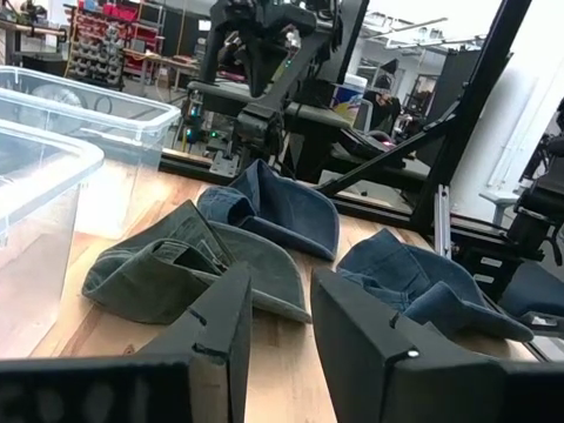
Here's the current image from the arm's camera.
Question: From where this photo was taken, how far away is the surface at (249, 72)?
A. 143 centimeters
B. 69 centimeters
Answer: B

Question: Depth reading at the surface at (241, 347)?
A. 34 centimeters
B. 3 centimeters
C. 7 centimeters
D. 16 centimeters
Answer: C

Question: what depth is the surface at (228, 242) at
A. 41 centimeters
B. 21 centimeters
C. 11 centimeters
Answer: A

